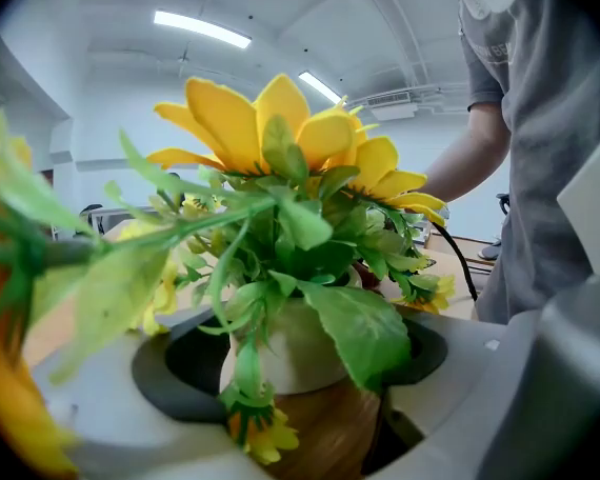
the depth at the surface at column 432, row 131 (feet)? 7.9
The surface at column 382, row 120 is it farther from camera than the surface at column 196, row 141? yes
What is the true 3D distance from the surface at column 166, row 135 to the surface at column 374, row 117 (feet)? 15.2
